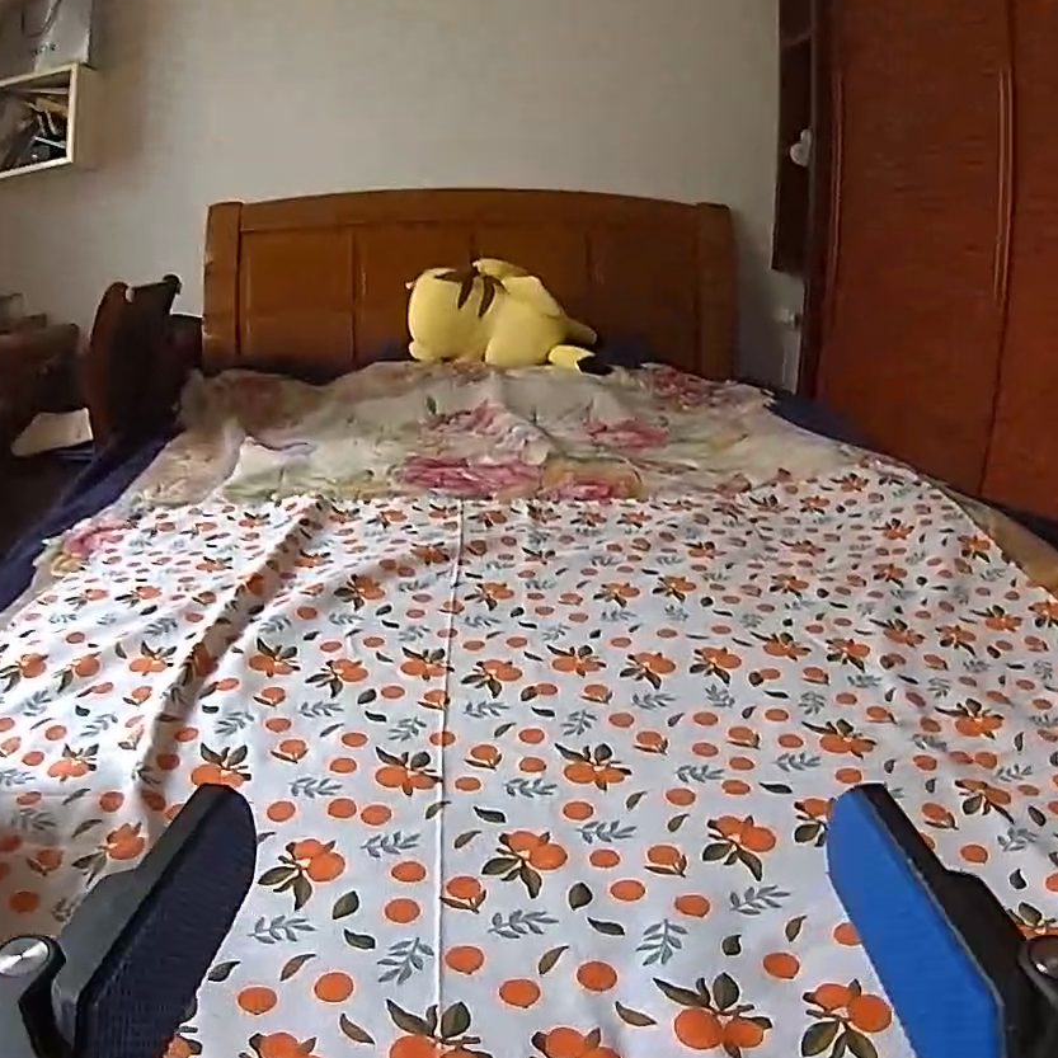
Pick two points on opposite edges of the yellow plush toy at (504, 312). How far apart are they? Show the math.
Real size ≈ 36.2 cm
Edge pixels: (410, 310), (567, 315)
Size in pixels = sqrt((567 - 410)^2 + (315 - 310)^2) = 157 px
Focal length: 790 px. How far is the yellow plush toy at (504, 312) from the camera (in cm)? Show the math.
Depth = focal length * real size / size in pixels = 790 * 36.2 / 157 = 182.2 cm
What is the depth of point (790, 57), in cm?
172.9
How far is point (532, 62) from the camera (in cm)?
174.8
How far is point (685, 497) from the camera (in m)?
1.09
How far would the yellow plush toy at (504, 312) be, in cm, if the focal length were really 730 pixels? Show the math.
Depth = focal length * real size / size in pixels = 730 * 36.2 / 157 = 168.3 cm
